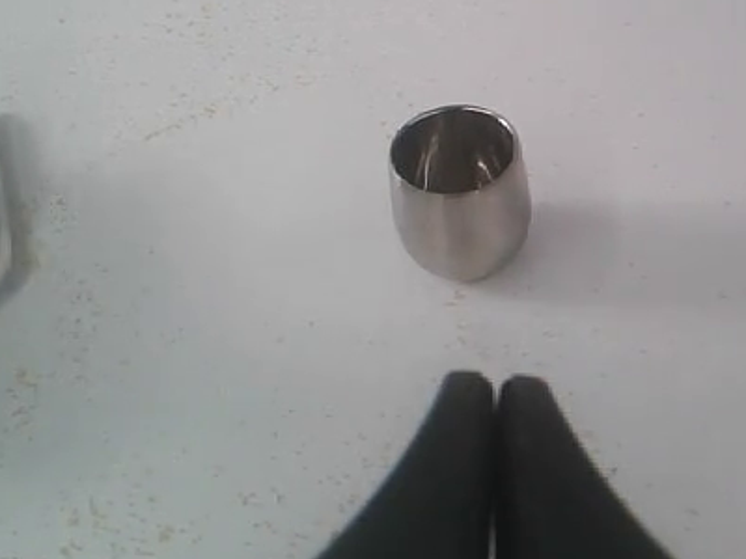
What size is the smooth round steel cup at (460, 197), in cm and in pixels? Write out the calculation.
Real size ≈ 9.2 cm
Edges: (457, 106), (464, 279)
Apparent size = sqrt((464 - 457)^2 + (279 - 106)^2) = 173 px
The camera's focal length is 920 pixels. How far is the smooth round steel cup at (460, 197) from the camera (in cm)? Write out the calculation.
Distance from the camera = focal length * real size / apparent size = 920 * 9.2 / 173 = 48.9 cm
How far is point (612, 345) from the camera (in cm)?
46.6
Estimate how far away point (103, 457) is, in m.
0.45
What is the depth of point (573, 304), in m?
0.49
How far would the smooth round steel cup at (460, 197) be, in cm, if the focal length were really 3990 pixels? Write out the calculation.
Distance from the camera = focal length * real size / apparent size = 3990 * 9.2 / 173 = 212.2 cm
